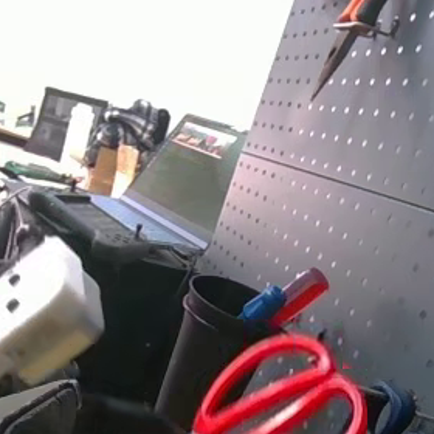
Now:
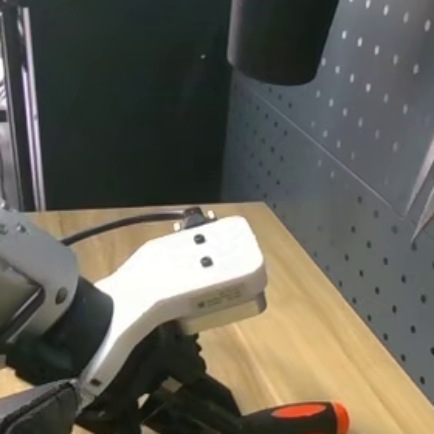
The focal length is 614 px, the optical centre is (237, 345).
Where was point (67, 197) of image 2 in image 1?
out of view
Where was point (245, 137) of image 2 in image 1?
hidden
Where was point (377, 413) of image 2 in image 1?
out of view
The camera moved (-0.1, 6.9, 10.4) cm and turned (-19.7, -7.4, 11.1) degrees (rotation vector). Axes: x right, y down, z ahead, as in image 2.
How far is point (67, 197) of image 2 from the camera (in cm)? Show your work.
Same point in image 1: out of view, so can't triangulate
Depth by eye ≈ 80.1 cm
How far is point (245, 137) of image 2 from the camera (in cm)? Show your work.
Same point in image 1: hidden, so can't triangulate
Depth by eye ≈ 64.5 cm
